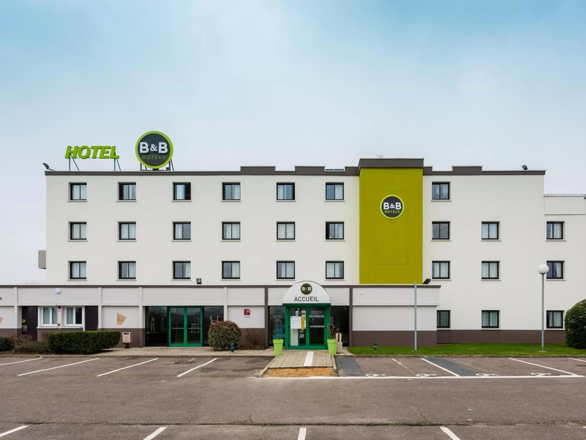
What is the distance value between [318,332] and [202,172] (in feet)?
44.1

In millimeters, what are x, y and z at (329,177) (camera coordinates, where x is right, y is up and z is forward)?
(2548, 2929, 30131)

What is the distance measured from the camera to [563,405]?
1190 centimetres

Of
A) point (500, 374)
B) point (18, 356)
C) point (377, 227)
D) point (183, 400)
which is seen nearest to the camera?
point (183, 400)

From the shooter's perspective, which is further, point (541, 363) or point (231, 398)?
point (541, 363)

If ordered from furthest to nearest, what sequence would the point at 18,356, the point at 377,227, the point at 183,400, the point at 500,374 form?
the point at 377,227 → the point at 18,356 → the point at 500,374 → the point at 183,400

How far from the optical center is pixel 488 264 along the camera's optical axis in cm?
2993

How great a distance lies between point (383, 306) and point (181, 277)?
13.8 meters

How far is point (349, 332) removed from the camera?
26.5 meters

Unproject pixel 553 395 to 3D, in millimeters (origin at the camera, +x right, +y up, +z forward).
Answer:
(7908, -5313, 13033)

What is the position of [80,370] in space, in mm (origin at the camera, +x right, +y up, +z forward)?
(-9251, -6513, 18912)

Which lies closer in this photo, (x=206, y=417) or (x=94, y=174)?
(x=206, y=417)

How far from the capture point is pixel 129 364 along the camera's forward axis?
67.3 ft

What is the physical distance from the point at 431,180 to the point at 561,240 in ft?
32.5

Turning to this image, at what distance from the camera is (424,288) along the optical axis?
2646 cm

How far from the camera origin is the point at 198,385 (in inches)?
596

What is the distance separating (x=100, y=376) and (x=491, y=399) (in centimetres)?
1423

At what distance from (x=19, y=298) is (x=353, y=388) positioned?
2376 centimetres

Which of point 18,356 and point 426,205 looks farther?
point 426,205

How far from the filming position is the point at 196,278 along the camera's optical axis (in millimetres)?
29603

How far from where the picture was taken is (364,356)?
72.1 ft

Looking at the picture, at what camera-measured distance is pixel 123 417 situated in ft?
36.5

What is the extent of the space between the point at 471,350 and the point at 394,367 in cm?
739
